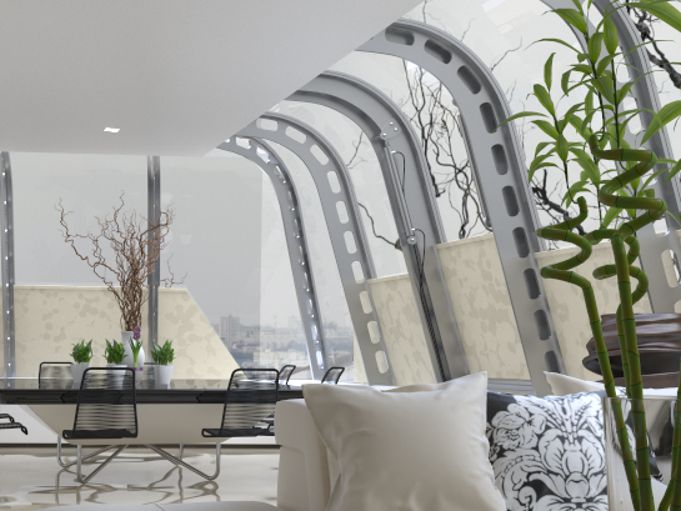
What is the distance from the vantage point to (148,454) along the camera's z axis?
1102 centimetres

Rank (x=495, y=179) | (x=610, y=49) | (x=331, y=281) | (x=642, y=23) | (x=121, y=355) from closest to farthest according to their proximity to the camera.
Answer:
(x=610, y=49), (x=642, y=23), (x=495, y=179), (x=121, y=355), (x=331, y=281)

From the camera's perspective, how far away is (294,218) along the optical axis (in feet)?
39.4

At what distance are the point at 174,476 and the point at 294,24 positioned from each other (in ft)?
13.9

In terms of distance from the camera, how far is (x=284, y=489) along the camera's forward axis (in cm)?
399

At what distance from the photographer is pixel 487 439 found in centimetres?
353

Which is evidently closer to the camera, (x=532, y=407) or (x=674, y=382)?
(x=532, y=407)

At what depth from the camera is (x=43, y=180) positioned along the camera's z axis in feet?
38.4

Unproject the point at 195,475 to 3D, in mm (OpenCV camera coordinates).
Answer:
(-1206, 1830, 9147)

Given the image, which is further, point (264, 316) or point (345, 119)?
point (264, 316)

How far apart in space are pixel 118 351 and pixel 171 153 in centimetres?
243

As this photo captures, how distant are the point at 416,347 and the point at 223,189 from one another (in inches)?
126

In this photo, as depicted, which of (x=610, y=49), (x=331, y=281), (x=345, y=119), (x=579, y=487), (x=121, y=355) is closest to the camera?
(x=610, y=49)

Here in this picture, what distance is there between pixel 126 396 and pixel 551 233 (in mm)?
6037

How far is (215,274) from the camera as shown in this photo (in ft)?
39.8

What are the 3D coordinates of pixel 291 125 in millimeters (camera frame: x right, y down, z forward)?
(-460, -1220, 10458)

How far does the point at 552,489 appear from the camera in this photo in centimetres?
337

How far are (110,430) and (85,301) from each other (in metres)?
4.86

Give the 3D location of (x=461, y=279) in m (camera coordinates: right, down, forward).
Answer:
(0.96, 0.19, 8.78)

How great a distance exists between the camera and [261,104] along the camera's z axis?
8.42m

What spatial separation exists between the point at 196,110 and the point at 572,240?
6.86 m

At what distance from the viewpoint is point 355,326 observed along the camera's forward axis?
1052 centimetres

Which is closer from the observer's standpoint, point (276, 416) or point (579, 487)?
point (579, 487)
